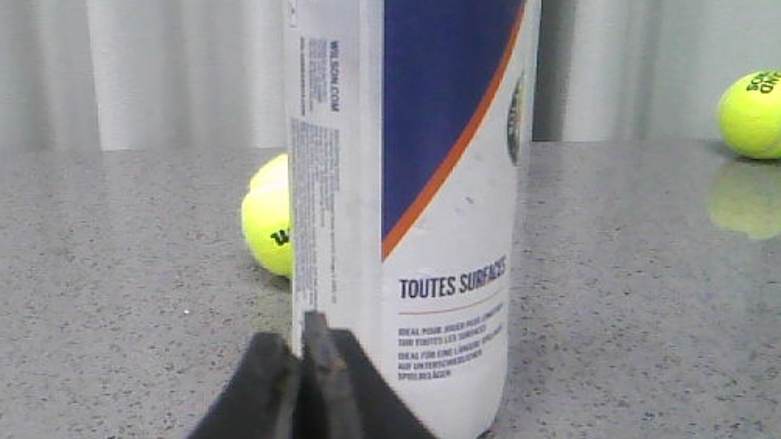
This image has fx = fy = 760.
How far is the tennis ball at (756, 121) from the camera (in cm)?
55.7
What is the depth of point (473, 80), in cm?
20.8
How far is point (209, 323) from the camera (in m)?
0.358
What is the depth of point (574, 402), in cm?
28.9
